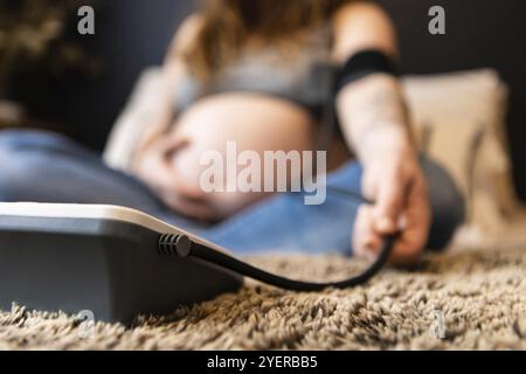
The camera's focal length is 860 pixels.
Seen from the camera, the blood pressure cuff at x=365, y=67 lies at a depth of 1.68 meters.
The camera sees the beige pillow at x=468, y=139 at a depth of 2.12 meters.
